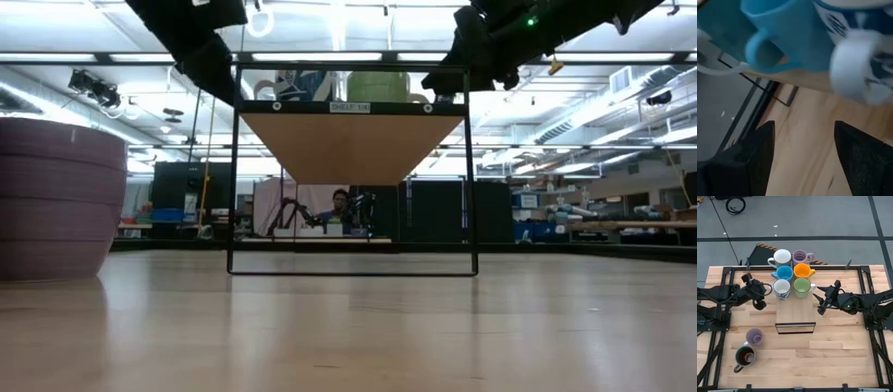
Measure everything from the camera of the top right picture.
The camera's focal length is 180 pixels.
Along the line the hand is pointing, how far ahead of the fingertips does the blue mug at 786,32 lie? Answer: 2.1 inches.
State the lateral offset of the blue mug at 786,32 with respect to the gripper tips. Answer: Left: 0.6 inches.
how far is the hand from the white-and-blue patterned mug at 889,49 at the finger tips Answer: 2.5 inches.
